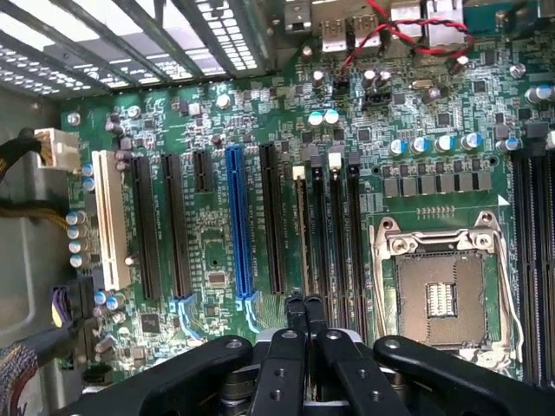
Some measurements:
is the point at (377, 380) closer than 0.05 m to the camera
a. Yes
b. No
b
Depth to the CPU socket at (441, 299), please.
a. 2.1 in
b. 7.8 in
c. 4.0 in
b
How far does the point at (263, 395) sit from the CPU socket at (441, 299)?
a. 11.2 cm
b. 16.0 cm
b
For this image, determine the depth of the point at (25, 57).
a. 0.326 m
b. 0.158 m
b
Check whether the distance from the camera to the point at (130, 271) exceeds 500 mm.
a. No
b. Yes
a
